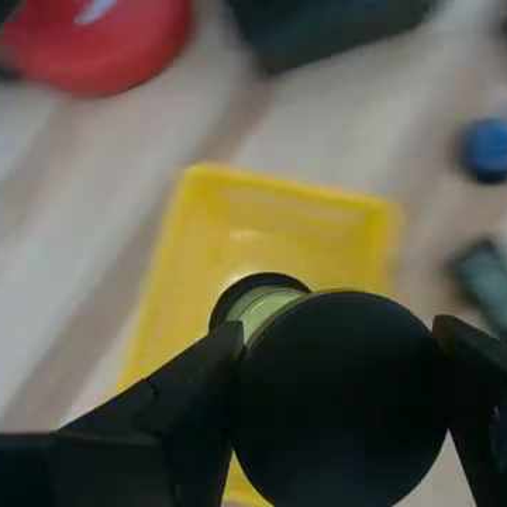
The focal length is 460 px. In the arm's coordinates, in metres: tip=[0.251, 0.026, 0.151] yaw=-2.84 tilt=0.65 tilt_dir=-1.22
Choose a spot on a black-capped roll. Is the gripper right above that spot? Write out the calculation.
Black-capped roll: pixel (333, 387)
Going straight down, the gripper lands at: (342, 337)
Gap right in the image ≈ -0.003 m
Gap up in the image ≈ -0.013 m
Image right, in the arm's axes = (cos(yaw), sin(yaw)) = (cos(-2.84), sin(-2.84)) = (-0.955, -0.297)
Image up, in the arm's axes = (-sin(yaw), cos(yaw)) = (0.297, -0.955)
Move = gap right × image right + gap up × image up = -0.003 × (-0.955, -0.297) + (-0.013) × (0.297, -0.955) = (-0.001, 0.013) m
Goal = tip + move = (0.251, 0.026) + (-0.001, 0.013) = (0.250, 0.039) m
Distance to move = √((-0.001)² + 0.013²) = 0.013 m
Lined up (within 0.02 m)? 0.013 < 0.02, so yes
